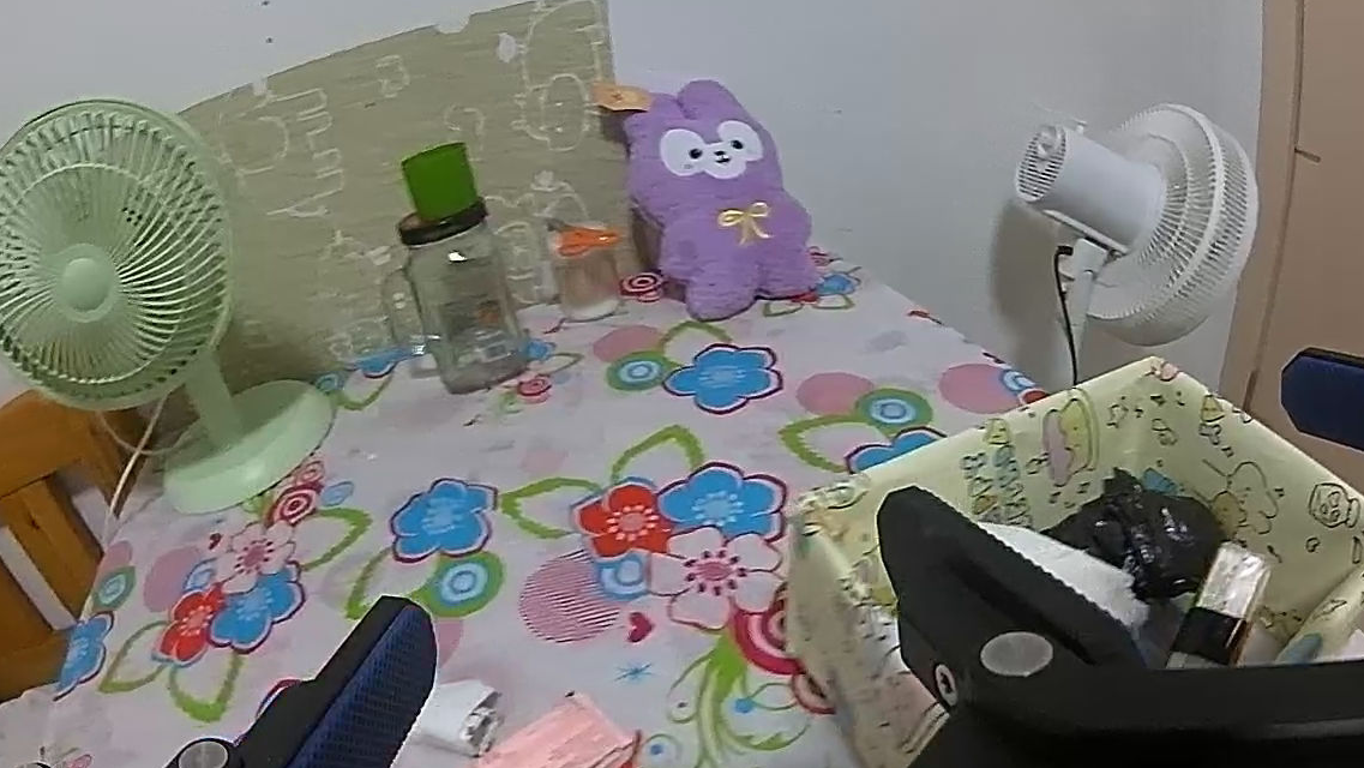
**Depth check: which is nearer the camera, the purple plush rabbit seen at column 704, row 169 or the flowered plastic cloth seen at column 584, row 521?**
flowered plastic cloth

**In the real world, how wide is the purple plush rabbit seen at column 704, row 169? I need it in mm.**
118

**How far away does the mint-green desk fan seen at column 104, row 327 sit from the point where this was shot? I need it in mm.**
340

